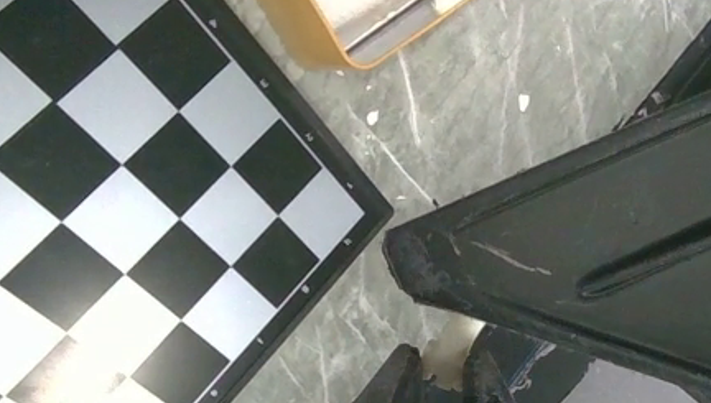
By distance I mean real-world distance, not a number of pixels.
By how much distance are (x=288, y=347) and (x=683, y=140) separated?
0.28 metres

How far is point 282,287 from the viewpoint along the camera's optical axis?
1.135 ft

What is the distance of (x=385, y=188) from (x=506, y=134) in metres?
0.09

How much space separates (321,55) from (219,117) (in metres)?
0.05

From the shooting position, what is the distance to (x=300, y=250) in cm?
34.9

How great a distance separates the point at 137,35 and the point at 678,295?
244 millimetres

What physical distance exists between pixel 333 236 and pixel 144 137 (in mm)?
98

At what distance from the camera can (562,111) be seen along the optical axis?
447mm

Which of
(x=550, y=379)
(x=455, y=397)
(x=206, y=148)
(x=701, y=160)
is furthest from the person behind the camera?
(x=550, y=379)

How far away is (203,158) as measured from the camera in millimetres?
320

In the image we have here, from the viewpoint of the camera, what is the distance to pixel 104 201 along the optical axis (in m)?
0.30

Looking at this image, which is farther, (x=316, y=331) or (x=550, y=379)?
(x=550, y=379)

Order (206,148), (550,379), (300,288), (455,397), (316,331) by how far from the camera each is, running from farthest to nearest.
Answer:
(550,379) → (455,397) → (316,331) → (300,288) → (206,148)

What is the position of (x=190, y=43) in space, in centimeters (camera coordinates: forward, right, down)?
(31.3, -6.6, -6.4)

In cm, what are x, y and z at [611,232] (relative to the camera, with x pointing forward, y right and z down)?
(12.3, 4.6, 0.5)

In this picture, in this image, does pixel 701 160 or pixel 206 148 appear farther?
pixel 206 148

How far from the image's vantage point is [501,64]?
0.42m

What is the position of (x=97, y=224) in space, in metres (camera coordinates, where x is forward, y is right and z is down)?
(0.302, -0.100, 0.010)

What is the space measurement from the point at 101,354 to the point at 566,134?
0.30 m

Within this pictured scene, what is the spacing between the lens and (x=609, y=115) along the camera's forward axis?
471 mm

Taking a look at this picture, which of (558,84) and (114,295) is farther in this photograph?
(558,84)

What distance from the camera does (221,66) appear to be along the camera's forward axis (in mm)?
320

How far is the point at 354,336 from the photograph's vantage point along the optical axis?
390 mm
